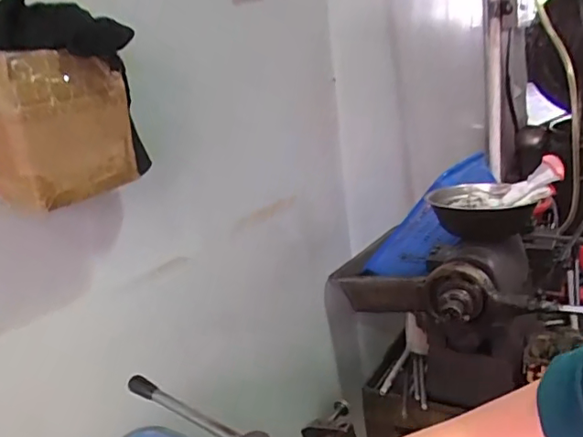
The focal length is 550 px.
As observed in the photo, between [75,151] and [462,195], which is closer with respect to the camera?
[75,151]

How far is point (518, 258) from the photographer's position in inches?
35.09

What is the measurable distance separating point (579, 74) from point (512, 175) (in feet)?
1.596

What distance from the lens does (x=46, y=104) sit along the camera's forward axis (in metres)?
0.612

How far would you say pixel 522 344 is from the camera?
2.876 feet

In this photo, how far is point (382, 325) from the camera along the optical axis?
4.741ft

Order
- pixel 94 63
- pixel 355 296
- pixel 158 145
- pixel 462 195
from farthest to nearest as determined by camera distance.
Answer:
pixel 355 296 > pixel 158 145 > pixel 462 195 > pixel 94 63

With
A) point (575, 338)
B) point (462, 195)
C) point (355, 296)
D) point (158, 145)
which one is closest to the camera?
point (575, 338)

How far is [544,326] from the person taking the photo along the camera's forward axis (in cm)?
86.3

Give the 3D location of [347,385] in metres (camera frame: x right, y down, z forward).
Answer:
(0.134, 0.402, 1.333)

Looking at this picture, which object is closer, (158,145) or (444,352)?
(444,352)

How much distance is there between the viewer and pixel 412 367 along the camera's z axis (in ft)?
3.536

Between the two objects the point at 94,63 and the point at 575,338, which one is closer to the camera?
the point at 94,63

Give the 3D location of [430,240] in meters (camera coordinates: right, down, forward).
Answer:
(0.306, 0.049, 1.221)

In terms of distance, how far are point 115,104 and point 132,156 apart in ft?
0.241

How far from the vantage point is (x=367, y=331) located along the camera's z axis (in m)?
1.435

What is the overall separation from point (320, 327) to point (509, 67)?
128.6 cm

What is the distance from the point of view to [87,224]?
0.853m

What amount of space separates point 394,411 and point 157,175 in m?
0.666

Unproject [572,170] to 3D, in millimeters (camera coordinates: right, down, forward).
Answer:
(843, -144, 1672)

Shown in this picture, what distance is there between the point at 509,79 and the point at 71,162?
71.64 inches

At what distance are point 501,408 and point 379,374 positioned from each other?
0.714m

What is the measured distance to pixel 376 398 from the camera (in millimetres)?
966
